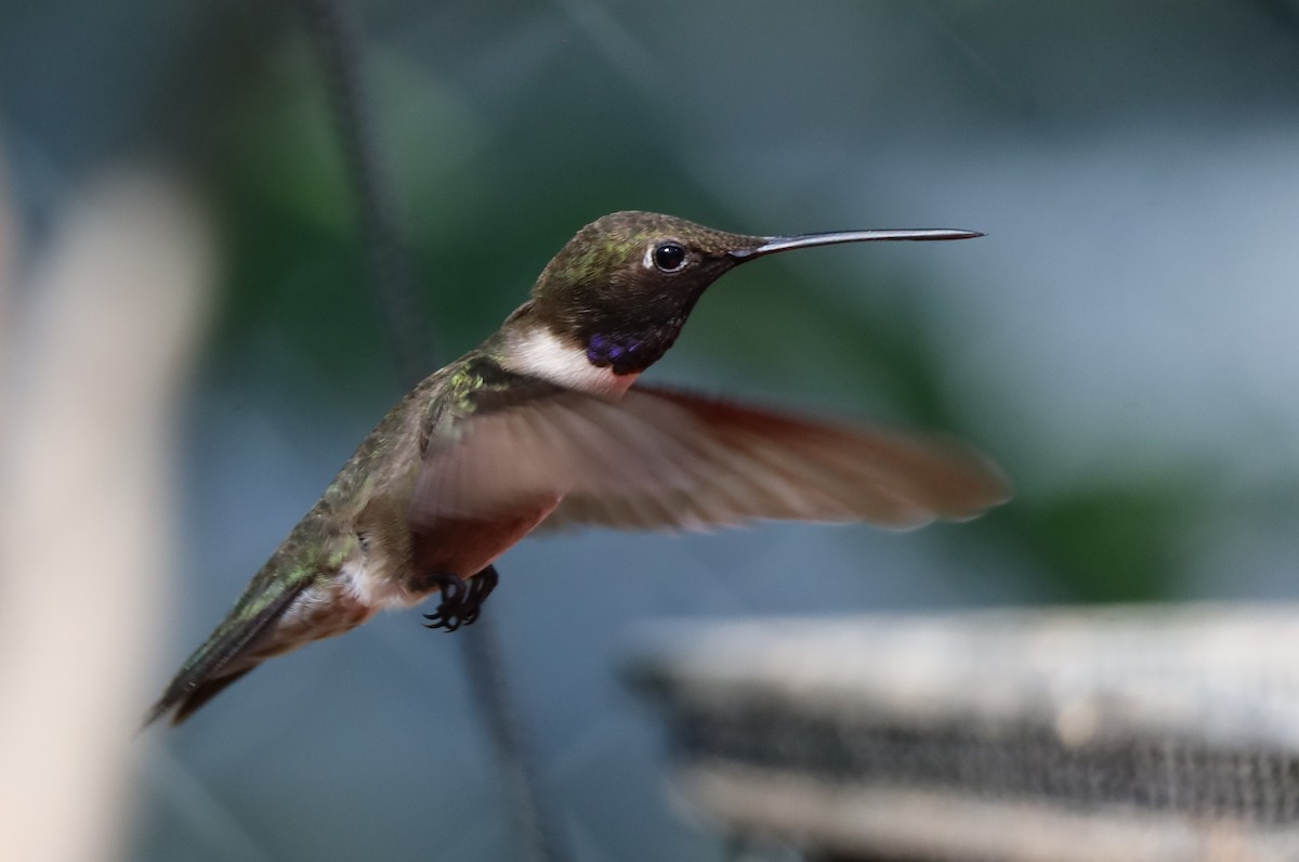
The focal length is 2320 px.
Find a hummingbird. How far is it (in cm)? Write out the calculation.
Pixel: (573, 453)
Endpoints: (151, 713), (969, 232)
Apparent span = √((969 − 151)² + (713 − 232)²) = 949 px
True span ≈ 7.6 cm
Depth = focal length × true span ÷ apparent span = 2320 × 7.6 ÷ 949 = 18.6 cm
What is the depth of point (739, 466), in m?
0.184
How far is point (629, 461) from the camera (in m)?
0.174
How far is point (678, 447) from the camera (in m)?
0.175
